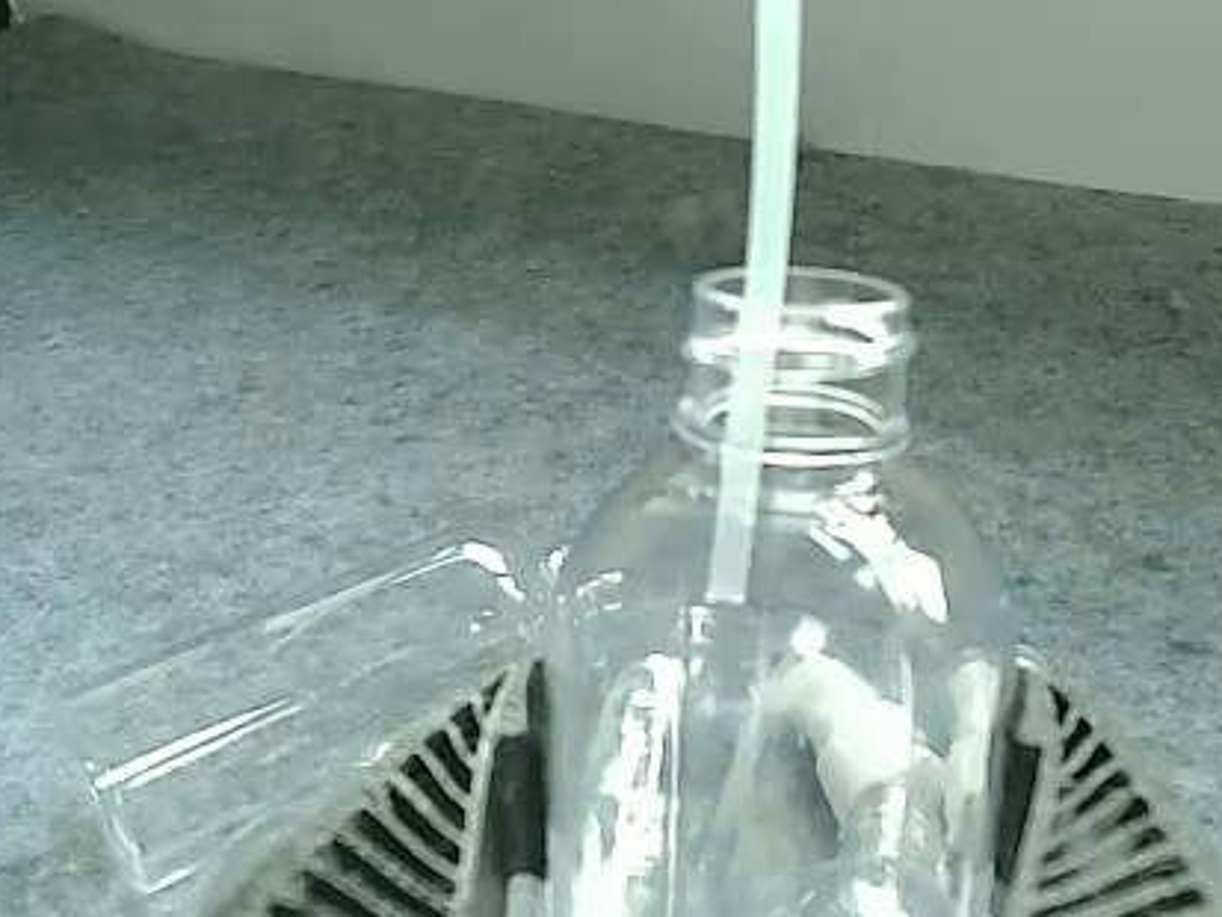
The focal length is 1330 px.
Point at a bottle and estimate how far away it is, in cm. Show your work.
Location: (720, 738)
Endpoints: (551, 714), (995, 714)
Size in the image = 995 - 551 = 444 px
Physical size ≈ 3.8 cm
Distance from the camera = focal length · physical size / size in the image = 1330 · 3.8 / 444 = 11.4 cm
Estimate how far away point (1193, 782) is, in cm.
25.7
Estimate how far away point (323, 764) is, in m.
0.275
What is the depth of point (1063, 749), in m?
0.111
